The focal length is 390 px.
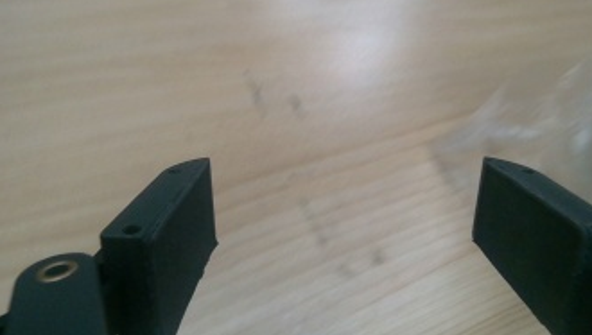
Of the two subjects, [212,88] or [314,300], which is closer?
[314,300]

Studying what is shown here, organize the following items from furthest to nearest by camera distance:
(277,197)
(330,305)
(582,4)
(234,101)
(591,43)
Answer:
(582,4) > (591,43) > (234,101) > (277,197) > (330,305)

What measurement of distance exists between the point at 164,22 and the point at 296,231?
18.4 cm

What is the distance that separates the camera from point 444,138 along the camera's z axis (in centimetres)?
22.4

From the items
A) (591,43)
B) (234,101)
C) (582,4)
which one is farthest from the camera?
(582,4)

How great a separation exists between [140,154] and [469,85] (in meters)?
0.207

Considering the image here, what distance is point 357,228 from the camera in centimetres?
18.5

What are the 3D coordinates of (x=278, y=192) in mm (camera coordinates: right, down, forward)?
(-8, 12, 193)

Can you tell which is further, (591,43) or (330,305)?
(591,43)

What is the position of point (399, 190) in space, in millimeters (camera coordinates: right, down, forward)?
(53, 12, 200)

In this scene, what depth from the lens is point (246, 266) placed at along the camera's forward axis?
6.69 inches

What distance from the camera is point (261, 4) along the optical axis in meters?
0.295

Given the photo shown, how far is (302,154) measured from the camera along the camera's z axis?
20.8cm

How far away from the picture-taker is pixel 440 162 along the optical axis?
0.213 m

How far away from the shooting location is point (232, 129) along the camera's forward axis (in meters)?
0.215

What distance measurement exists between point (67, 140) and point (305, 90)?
13.3cm

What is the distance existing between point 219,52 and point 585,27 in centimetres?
29.8

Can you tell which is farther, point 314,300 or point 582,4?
point 582,4

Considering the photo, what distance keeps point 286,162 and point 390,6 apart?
0.182 m

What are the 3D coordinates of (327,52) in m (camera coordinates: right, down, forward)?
(0.022, -0.078, 0.263)

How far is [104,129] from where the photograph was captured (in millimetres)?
208

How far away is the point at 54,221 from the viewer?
0.573 feet

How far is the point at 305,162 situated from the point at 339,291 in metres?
0.070
